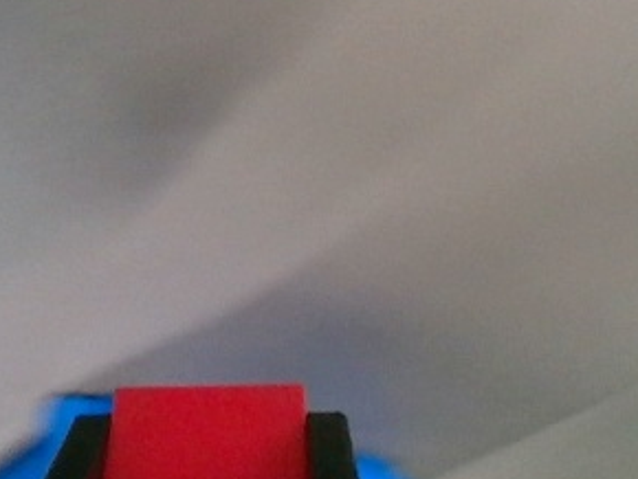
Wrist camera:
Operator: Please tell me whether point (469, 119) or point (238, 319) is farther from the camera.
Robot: Point (238, 319).
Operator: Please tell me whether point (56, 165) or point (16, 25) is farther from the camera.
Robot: Point (56, 165).
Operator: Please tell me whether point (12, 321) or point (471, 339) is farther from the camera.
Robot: Point (471, 339).
